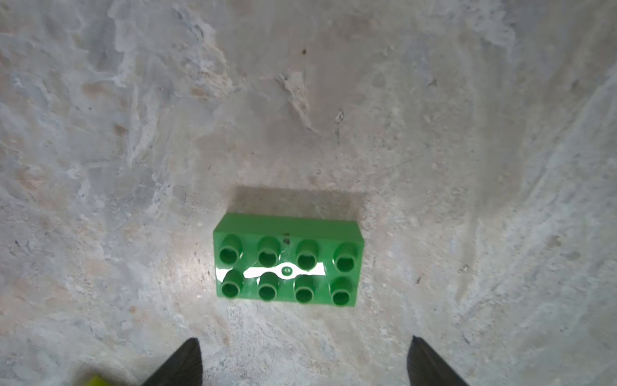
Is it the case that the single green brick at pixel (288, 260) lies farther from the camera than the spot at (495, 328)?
nope
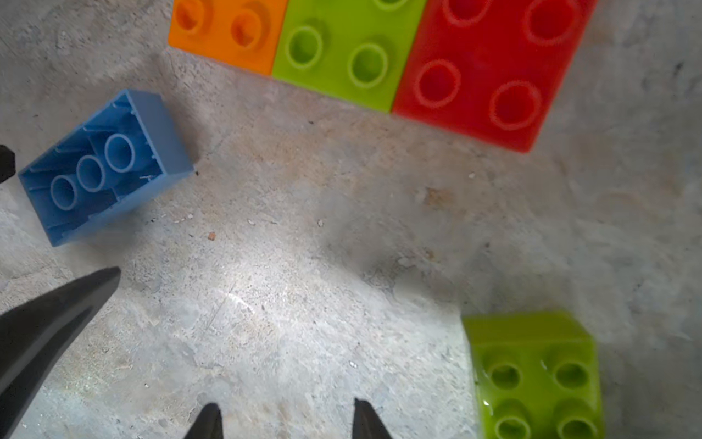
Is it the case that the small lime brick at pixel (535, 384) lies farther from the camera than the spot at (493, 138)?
yep
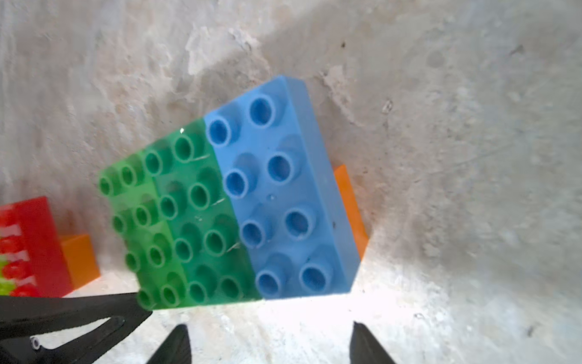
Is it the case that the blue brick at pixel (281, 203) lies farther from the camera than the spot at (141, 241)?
nope
